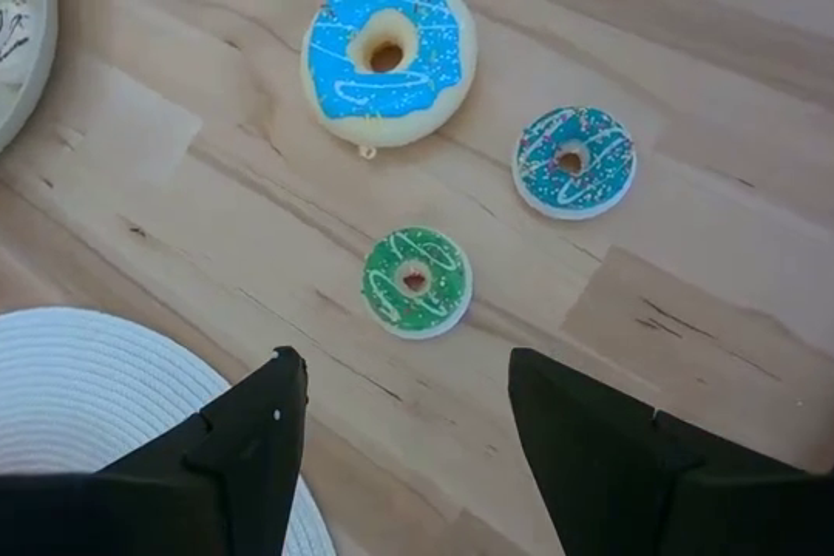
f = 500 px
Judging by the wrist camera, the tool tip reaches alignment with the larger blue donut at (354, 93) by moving up.
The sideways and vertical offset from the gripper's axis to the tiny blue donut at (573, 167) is 0.081 metres right and 0.027 metres up.
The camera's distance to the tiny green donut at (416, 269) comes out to 0.226 metres.
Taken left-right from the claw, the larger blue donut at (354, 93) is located 0.013 metres left.
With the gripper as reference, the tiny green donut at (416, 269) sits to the right.
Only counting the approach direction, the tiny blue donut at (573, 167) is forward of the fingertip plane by 0.122 metres.
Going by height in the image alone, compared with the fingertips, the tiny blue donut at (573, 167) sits higher.
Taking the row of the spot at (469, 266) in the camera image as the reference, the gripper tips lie below it.
